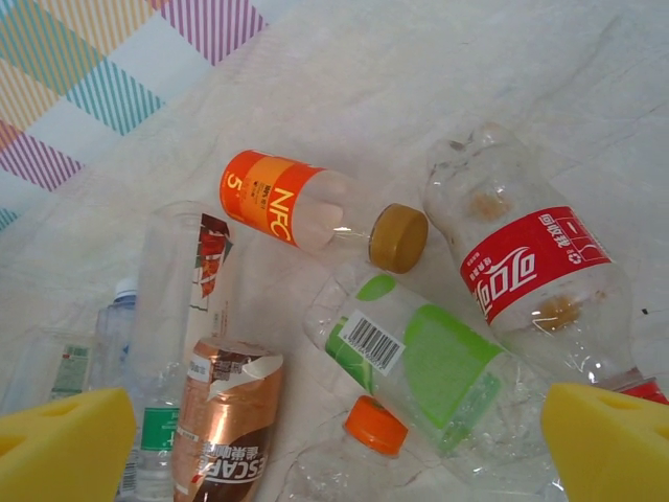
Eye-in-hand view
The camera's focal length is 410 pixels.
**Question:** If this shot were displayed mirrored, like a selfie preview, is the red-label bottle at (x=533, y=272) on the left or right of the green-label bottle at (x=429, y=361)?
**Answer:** Left

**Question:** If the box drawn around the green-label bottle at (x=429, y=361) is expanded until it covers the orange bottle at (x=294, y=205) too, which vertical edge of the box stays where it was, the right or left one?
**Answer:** Right

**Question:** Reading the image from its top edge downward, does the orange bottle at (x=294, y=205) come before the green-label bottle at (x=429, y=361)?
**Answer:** Yes

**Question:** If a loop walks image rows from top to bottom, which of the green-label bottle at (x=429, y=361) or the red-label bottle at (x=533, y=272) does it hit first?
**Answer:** The red-label bottle

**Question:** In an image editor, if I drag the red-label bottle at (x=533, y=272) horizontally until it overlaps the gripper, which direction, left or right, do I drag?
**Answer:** Left

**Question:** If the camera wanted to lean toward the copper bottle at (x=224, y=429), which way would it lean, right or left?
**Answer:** Left

